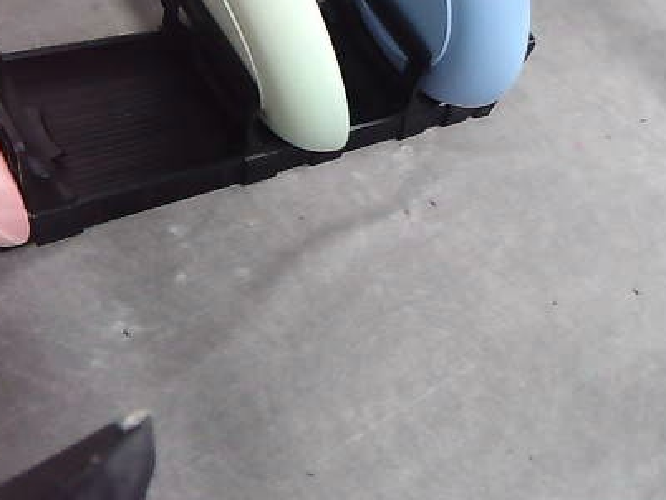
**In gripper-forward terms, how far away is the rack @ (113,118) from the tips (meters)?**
0.343

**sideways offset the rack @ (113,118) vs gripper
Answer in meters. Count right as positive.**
-0.194

